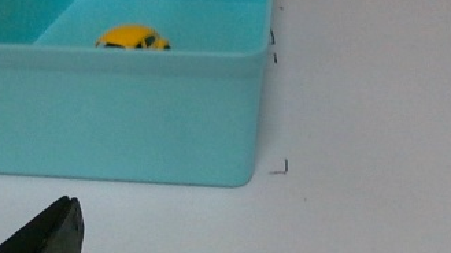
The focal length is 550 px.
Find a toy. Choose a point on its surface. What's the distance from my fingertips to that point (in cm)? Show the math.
Where the fingertips would meet: at (292, 201), depth ≈ 10.2 cm
Toy: at (130, 36), depth ≈ 49.4 cm
Forward = object depth - fingertip depth = 49.4 - 10.2 = 39.2 cm
Right of the fingertips ≈ -11.2 cm
Down from the fingertips ≈ -6.6 cm
Straight-line distance = sqrt(forward^2 + right^2 + down^2) = sqrt(39.2^2 + (-11.2)^2 + (-6.6)^2) = 41.3 cm
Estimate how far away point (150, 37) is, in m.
0.505
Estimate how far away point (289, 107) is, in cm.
45.5
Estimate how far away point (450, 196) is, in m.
0.365
